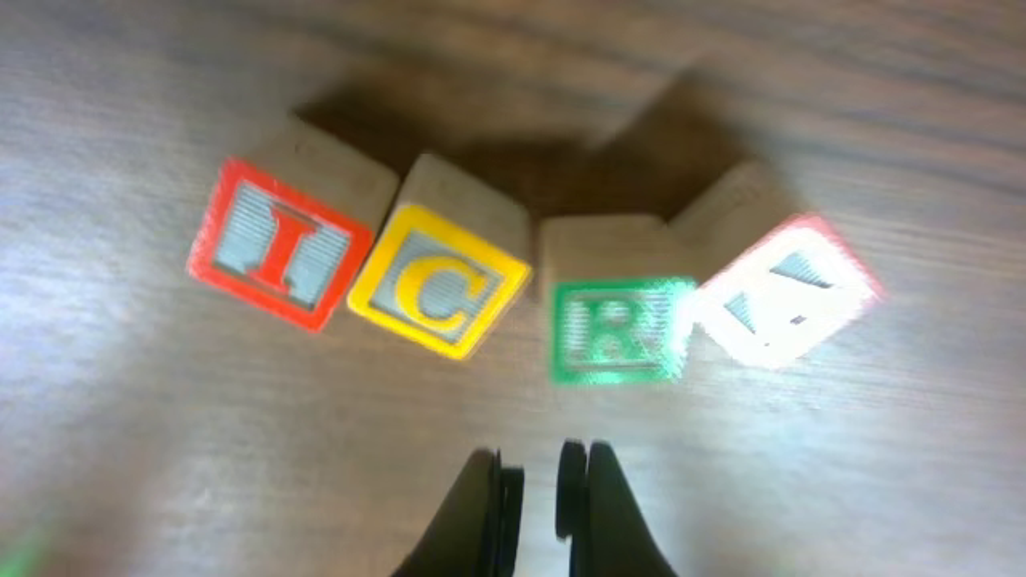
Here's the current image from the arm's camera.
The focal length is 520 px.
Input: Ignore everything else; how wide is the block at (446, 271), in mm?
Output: 30 mm
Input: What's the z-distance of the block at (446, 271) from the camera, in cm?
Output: 10.7 cm
